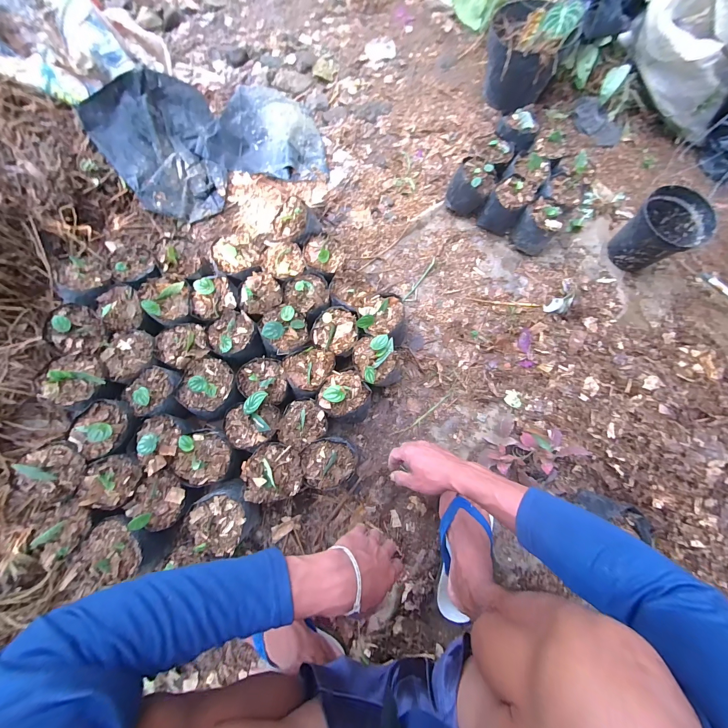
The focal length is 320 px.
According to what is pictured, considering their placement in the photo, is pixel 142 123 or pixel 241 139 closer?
pixel 142 123

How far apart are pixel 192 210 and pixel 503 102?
892mm

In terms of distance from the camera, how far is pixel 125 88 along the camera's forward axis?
0.701 metres

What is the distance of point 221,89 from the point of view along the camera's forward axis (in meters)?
0.893

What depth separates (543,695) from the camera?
0.666 feet

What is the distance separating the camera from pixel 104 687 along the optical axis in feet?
0.714

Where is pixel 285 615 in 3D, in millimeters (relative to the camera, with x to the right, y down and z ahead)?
(-75, 239, 302)

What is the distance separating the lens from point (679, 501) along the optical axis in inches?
22.07

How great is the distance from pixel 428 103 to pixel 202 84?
64.4cm

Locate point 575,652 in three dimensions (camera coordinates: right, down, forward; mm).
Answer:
(135, 183, 202)

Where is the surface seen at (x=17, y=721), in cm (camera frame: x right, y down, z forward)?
(-21.6, 22.3, 19.8)

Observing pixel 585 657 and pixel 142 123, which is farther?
pixel 142 123

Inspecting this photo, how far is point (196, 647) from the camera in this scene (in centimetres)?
27.3

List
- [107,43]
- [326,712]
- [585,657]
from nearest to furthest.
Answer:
1. [585,657]
2. [326,712]
3. [107,43]

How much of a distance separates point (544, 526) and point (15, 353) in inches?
35.34

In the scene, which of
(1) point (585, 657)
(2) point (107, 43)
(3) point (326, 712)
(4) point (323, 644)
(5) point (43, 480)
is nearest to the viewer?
(1) point (585, 657)

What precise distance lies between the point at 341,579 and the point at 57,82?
3.594ft

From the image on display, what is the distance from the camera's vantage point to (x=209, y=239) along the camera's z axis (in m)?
0.776

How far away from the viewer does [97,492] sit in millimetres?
532

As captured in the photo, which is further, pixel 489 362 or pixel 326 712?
pixel 489 362

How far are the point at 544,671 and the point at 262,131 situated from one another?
3.665 feet

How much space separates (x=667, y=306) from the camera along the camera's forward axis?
780 millimetres

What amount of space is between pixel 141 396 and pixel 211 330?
0.552 ft
